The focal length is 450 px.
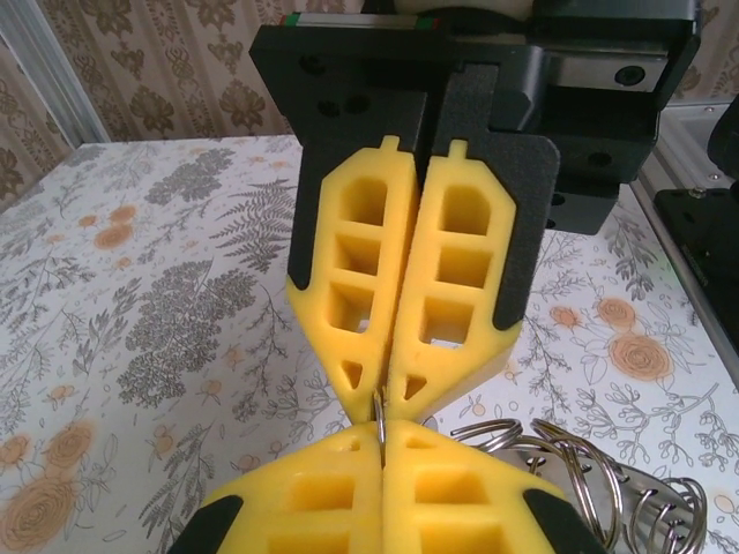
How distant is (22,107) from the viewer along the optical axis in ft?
1.968

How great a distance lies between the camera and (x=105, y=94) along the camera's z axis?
2.147 feet

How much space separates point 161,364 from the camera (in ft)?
1.132

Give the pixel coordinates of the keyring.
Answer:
[579,479]

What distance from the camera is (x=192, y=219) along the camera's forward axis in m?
0.482

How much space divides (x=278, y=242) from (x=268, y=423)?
0.192 meters

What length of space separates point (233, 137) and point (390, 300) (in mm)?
587

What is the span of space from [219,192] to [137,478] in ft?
1.073

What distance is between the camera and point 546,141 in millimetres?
90

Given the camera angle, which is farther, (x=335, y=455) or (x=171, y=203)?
(x=171, y=203)

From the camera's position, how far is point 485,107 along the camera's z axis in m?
0.094

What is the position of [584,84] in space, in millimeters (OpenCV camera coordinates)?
(51, -46, 107)

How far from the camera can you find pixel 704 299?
0.339 metres

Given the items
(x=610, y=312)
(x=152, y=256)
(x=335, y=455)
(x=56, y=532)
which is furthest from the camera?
(x=152, y=256)

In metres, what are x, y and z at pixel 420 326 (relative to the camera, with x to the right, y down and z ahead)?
(0.010, 0.011, 0.098)

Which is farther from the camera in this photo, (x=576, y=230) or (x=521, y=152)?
(x=576, y=230)

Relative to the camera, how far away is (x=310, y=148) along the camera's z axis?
0.104m

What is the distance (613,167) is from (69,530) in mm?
333
